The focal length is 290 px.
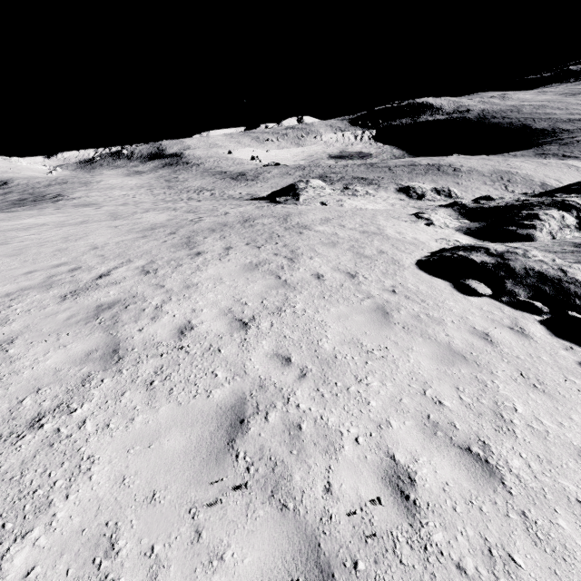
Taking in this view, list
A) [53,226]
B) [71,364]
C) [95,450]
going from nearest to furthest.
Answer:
1. [95,450]
2. [71,364]
3. [53,226]

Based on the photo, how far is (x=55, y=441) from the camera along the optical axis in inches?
127

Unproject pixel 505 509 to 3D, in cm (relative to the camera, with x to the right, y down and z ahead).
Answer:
(214, 219, 290)

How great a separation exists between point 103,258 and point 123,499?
28.1 ft

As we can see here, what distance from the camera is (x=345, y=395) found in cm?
412

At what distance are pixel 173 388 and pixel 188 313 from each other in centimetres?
216

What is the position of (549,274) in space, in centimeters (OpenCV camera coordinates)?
(723, -44, 810)

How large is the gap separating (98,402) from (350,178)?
52673mm

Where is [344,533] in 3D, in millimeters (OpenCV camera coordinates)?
(481, 2163, 2588)

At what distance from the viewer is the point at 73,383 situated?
13.2 ft

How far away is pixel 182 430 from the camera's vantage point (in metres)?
3.44

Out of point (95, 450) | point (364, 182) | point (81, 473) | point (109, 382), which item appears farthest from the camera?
point (364, 182)

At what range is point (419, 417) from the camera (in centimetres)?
385

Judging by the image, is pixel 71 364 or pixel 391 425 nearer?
pixel 391 425

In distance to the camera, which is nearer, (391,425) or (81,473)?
(81,473)

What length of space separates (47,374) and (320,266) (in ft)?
22.7

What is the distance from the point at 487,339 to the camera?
5816 mm

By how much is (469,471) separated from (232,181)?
68.6m

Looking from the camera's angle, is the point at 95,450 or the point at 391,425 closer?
the point at 95,450

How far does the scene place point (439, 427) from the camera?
3727mm

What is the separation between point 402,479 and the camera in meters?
3.06

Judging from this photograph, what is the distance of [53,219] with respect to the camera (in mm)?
17125

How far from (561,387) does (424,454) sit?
127 inches
